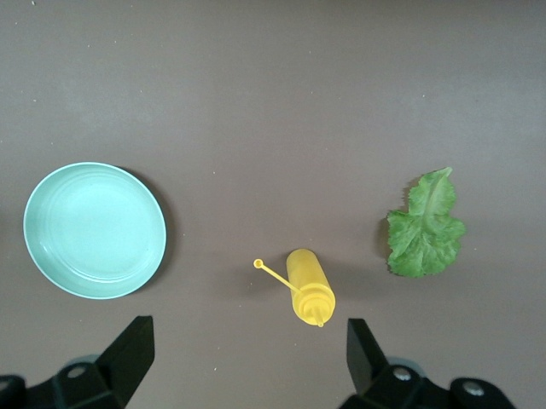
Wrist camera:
Quick check: how far is the spot at pixel column 466, row 14 from the spot at pixel column 446, row 197, in cm? Number only.

25.0

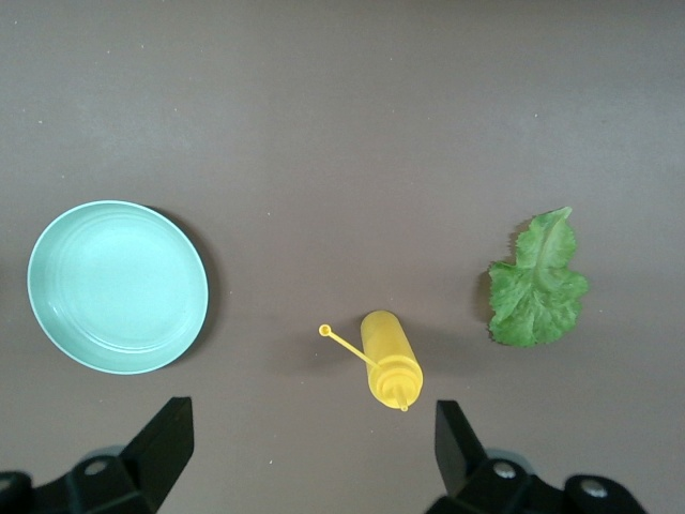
Quick check: how far is the spot at pixel column 319, row 81 from the spot at pixel column 467, row 431, in cm? Number only.

40.8

